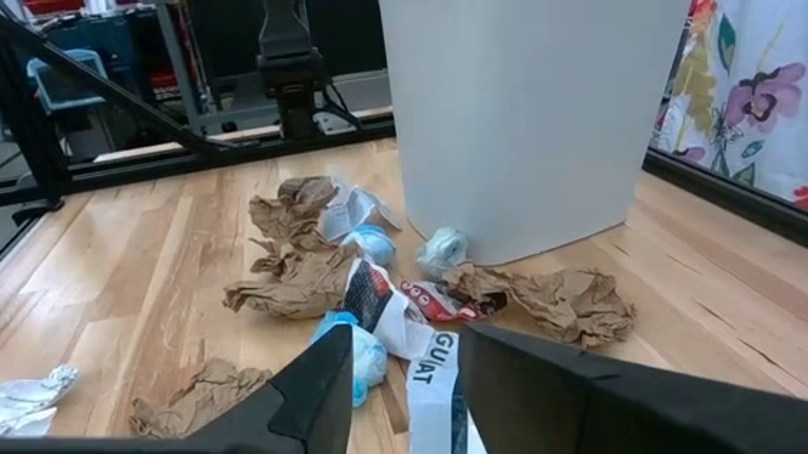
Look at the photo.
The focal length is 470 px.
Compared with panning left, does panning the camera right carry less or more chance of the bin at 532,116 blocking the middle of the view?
More.
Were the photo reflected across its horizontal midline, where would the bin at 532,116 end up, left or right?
Right.
